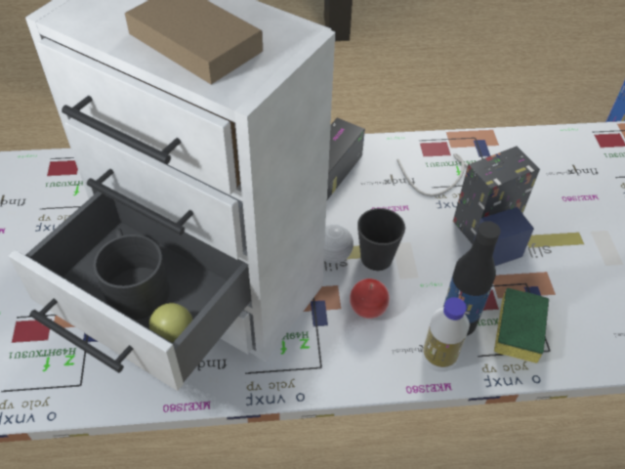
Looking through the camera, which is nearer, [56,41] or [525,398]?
[56,41]

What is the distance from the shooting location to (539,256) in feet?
3.933

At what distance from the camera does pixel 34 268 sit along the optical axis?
873 mm

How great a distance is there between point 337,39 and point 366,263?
1.790m

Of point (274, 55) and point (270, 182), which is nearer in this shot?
point (274, 55)

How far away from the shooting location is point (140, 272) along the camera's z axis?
0.989 m

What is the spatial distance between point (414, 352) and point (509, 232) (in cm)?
25.5

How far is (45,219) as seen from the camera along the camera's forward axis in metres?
1.233

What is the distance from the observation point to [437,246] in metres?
1.209

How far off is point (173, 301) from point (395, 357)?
1.159 ft

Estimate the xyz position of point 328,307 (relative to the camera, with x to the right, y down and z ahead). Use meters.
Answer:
(0.027, 0.119, 1.125)

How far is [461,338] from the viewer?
984 millimetres

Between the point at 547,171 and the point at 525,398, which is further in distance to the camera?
the point at 547,171

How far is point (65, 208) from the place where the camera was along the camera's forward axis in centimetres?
125.0

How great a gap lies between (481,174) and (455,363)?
1.011 feet

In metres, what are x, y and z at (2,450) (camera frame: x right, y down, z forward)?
(-0.754, 0.526, 1.678)

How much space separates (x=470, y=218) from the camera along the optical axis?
1187 mm
